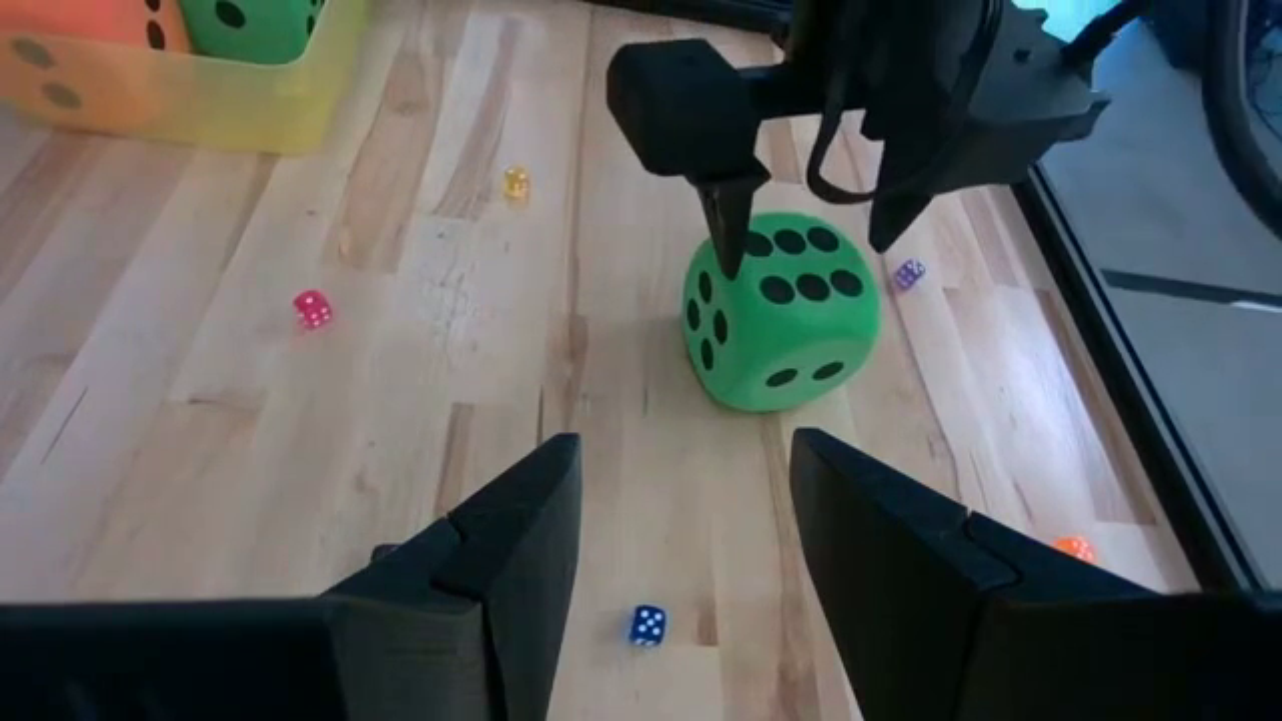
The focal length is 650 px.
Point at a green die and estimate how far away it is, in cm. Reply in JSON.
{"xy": [782, 323], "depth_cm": 29.8}
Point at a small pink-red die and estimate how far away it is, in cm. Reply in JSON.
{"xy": [313, 309], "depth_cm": 33.4}
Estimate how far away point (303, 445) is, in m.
0.303
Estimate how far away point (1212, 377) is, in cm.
170.6
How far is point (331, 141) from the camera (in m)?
0.417
